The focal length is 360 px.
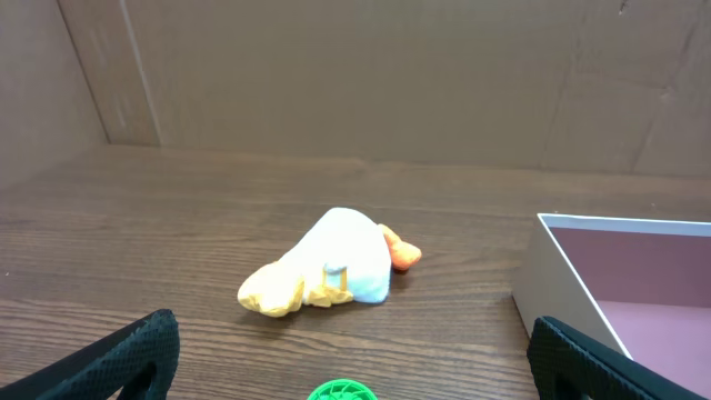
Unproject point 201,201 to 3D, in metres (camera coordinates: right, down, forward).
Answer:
(-0.210, 0.000, 0.487)

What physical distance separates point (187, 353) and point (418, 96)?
0.455 m

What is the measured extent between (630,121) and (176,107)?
726mm

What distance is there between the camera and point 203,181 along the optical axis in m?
0.539

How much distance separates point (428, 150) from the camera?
0.598 m

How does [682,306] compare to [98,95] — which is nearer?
[682,306]

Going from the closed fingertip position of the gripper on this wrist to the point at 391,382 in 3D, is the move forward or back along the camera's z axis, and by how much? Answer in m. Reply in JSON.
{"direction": "forward", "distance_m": 0.169}

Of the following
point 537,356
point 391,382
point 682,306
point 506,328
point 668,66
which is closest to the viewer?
point 537,356

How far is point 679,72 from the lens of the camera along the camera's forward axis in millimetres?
503

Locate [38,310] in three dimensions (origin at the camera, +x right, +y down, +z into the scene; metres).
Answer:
(-0.283, 0.097, 0.317)

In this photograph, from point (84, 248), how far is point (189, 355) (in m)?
0.216

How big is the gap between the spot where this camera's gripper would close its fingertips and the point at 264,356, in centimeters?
21.8

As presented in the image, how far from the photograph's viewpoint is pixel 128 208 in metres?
0.469

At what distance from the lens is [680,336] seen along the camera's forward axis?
30.2cm

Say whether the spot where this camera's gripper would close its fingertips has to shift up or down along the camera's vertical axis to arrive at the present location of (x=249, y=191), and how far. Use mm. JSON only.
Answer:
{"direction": "up", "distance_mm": 47}

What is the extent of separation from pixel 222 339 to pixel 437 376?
173 mm

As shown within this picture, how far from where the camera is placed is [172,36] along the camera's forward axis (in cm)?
55.0

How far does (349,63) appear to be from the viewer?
0.543 metres

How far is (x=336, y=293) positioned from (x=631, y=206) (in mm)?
447

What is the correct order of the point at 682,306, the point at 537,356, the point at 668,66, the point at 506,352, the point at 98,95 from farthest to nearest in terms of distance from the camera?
the point at 98,95 → the point at 668,66 → the point at 682,306 → the point at 506,352 → the point at 537,356

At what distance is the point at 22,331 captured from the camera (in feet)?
0.973

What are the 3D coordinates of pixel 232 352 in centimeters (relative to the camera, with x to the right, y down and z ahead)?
(-9.8, 11.9, 28.3)

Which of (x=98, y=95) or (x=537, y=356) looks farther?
(x=98, y=95)

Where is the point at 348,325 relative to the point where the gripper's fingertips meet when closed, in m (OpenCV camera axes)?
(-0.006, 0.072, 0.214)

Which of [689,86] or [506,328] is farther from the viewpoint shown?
[689,86]

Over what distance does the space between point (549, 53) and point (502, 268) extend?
0.331m

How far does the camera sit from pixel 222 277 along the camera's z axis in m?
0.358
